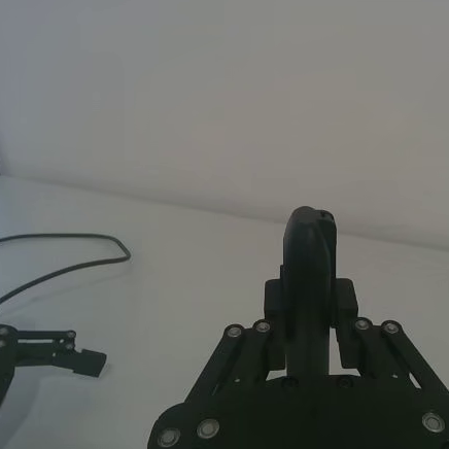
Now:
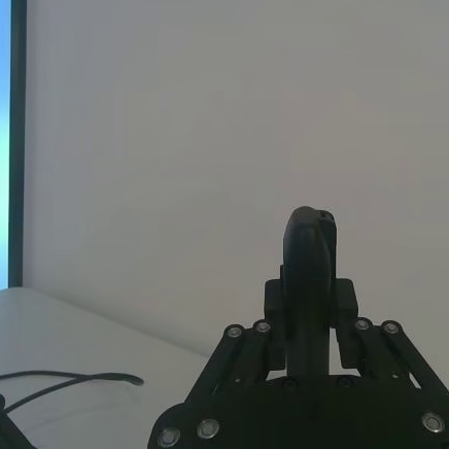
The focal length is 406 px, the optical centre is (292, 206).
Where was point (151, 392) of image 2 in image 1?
[149, 244]
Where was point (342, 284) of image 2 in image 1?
on the gripper
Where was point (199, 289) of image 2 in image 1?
[183, 140]
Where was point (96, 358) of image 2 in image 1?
[86, 223]
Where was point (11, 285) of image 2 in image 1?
out of view
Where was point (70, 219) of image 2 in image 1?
[27, 90]
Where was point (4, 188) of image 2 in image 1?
out of view
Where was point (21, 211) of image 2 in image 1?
out of view
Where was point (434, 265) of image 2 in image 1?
[443, 53]
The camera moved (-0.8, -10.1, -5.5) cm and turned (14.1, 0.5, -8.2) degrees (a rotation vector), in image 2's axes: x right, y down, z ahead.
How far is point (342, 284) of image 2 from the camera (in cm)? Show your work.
Match in image 1: it moves with the camera, so can't triangulate
Depth ≈ 16.1 cm
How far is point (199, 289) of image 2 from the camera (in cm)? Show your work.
Match in image 1: (183, 140)
Lens distortion: small
Without the rotation = (183, 140) rotated by (-14.1, -0.5, 8.2) degrees = (184, 225)
Disparity in y = 225 − 289 = -64 px
Pixels from centre = 225 − 206 = 19 px
Depth = (focal length × move down − pixels from centre × move ahead) / disparity = (406 × (-10.1) − 19 × (-5.5)) / (-64) = (-4100.6 − (-104.5)) / (-64) = -3996.1 / (-64) = 62.4 cm
